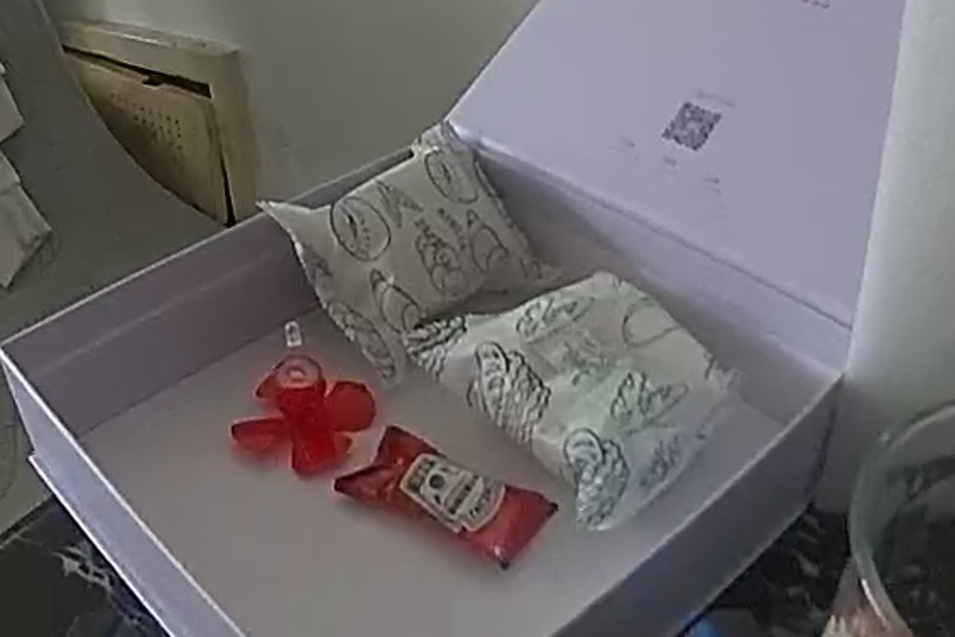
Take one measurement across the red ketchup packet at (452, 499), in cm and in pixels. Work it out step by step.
True size ≈ 6.3 cm
Endpoints: (374, 462), (533, 538)
Apparent size = sqrt((533 - 374)^2 + (538 - 462)^2) = 176 px
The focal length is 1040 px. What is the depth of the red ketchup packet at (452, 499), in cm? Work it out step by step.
Distance = focal length * true size / apparent size = 1040 * 6.3 / 176 = 37.2 cm
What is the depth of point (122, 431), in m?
0.403
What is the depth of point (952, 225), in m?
0.278
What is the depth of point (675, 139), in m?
0.400
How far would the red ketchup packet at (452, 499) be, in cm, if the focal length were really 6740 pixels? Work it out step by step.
Distance = focal length * true size / apparent size = 6740 * 6.3 / 176 = 241.3 cm
